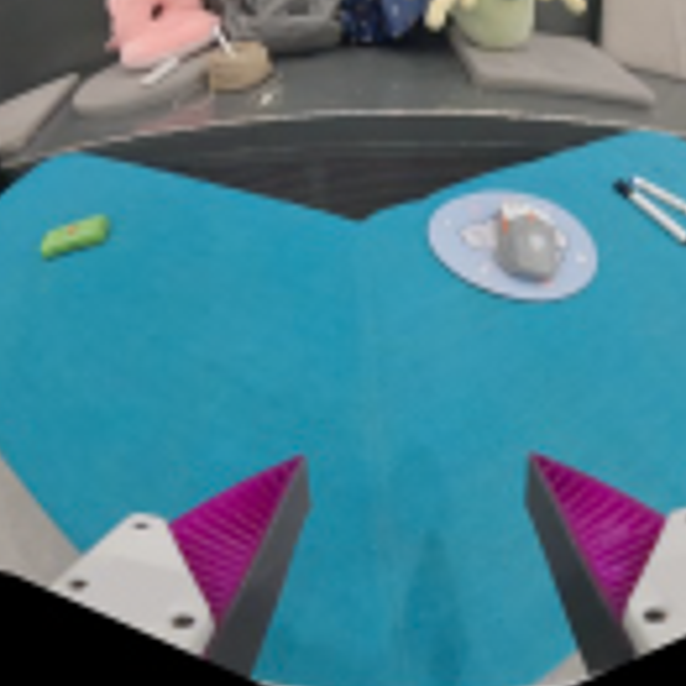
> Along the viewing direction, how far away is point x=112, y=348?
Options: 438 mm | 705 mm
438 mm
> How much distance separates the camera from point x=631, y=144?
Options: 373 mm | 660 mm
660 mm
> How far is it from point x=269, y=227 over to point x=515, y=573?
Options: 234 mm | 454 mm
454 mm
